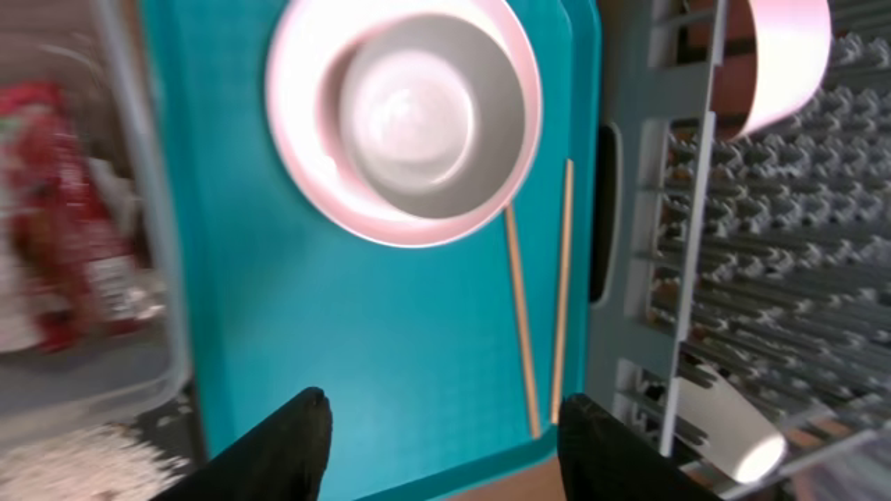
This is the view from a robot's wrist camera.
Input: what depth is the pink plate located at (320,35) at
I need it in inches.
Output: 10.8
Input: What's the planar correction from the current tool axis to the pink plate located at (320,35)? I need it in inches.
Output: left: 3.0, up: 2.7
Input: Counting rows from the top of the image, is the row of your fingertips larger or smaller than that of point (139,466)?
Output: smaller
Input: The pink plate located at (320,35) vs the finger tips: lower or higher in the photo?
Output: higher
